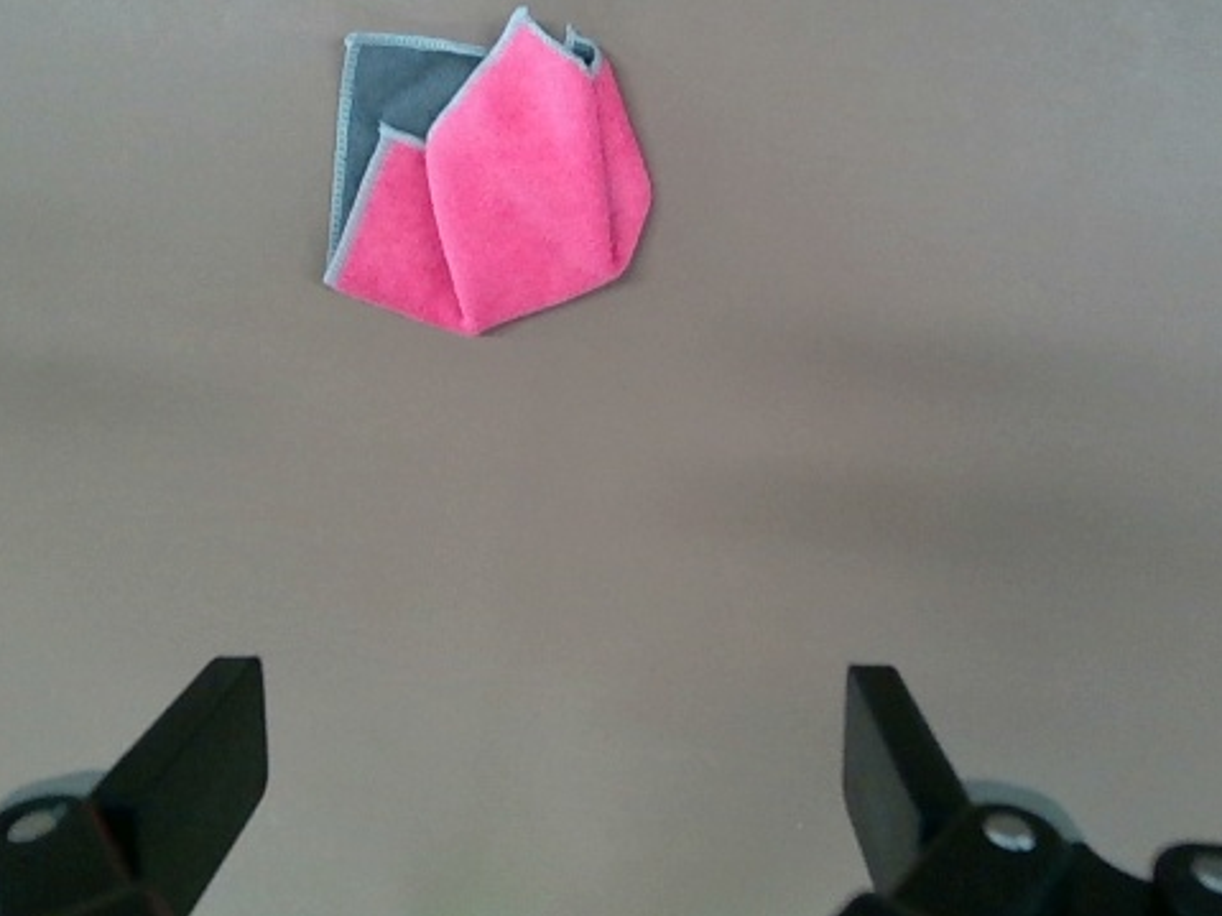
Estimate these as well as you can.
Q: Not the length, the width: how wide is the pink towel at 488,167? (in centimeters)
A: My estimate is 16.6 cm.
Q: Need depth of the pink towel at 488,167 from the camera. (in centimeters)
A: Around 50.2 cm.
